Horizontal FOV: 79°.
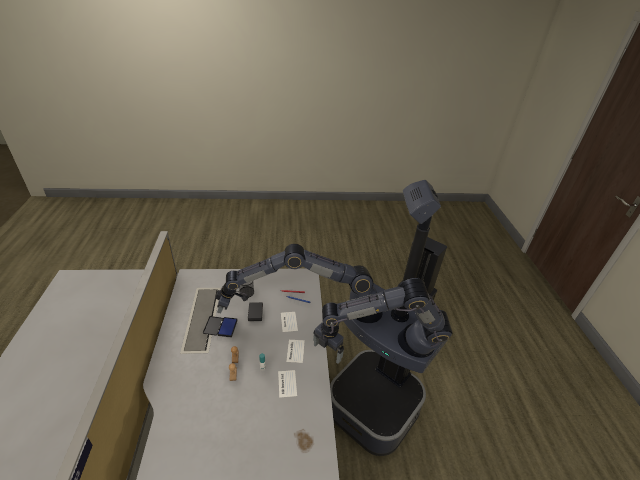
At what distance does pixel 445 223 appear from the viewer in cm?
412.1

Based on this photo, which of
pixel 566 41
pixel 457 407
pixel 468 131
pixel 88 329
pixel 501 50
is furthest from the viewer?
pixel 468 131

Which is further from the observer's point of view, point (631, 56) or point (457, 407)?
point (631, 56)

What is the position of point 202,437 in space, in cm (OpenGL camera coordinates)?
(-45.7, -76.8, -150.5)

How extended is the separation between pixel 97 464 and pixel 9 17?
3571mm

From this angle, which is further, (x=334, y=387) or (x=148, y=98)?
(x=148, y=98)

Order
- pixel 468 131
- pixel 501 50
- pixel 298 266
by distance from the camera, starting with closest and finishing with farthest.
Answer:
1. pixel 298 266
2. pixel 501 50
3. pixel 468 131

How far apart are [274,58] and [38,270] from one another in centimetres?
269.9

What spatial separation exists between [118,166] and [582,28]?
432.8 cm

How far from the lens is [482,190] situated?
14.590 feet

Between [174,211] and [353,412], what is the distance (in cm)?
281.7

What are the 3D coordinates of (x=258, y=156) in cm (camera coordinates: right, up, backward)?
(-63.5, 86.2, -399.4)

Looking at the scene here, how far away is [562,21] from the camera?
3.281m

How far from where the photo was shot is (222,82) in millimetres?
3525

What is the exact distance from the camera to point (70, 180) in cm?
400.9

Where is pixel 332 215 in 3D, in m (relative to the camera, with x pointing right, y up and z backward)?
(0.133, 0.261, -4.120)

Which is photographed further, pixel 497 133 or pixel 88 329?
pixel 497 133

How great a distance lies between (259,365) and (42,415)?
867mm

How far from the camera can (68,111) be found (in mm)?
3585

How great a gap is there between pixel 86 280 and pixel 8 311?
4.259ft

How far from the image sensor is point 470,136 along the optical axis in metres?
4.024

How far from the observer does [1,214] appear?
3804 millimetres

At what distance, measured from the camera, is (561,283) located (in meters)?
3.292
